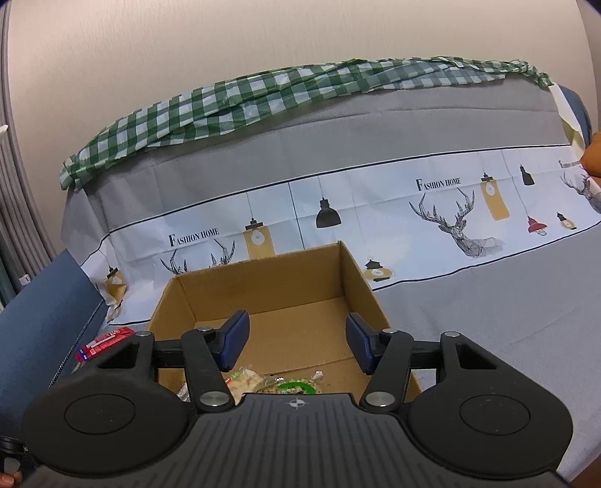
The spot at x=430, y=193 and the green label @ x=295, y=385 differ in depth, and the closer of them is the green label @ x=295, y=385.
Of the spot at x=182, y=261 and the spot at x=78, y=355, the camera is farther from the spot at x=182, y=261.
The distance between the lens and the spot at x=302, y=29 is 23.8 in.
